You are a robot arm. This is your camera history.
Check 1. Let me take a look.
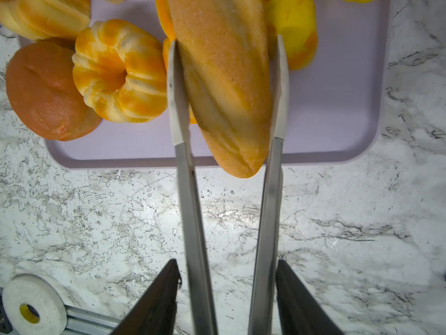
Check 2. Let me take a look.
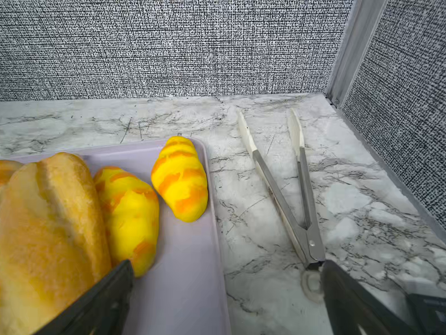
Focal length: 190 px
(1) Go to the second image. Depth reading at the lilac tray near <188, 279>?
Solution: Looks like 17 centimetres.
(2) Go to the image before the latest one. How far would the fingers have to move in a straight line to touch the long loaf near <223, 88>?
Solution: Approximately 10 centimetres.
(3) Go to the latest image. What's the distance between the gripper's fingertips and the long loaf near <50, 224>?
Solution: I'd put it at 13 centimetres.
